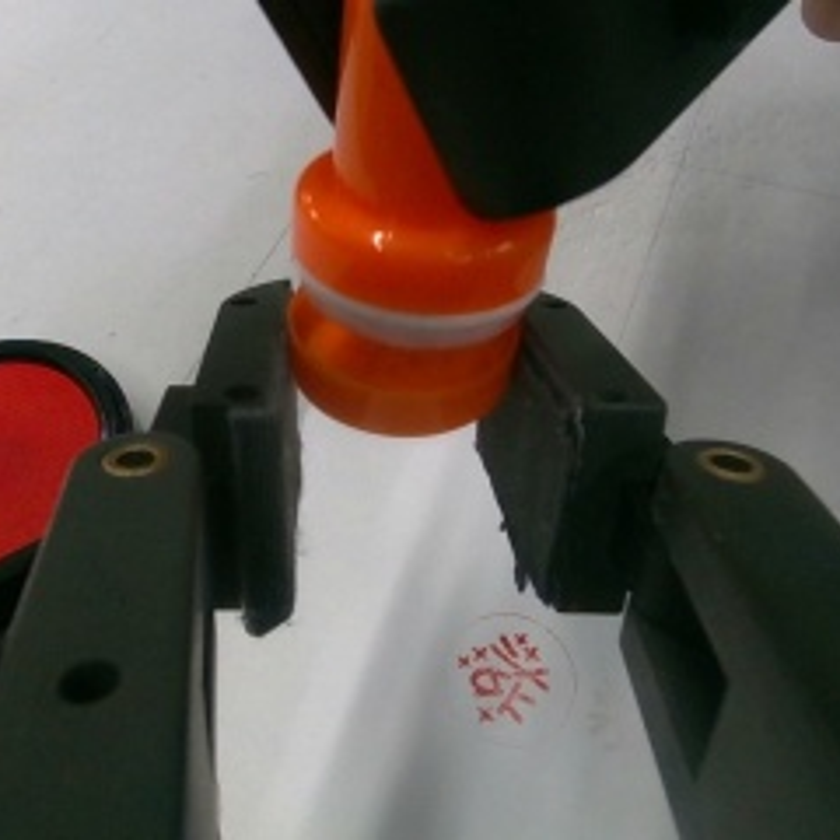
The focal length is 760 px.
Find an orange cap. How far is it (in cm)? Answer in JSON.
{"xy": [418, 281], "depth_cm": 8.0}
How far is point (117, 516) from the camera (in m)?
0.066
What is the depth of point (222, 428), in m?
0.077
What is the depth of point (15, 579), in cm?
7.3
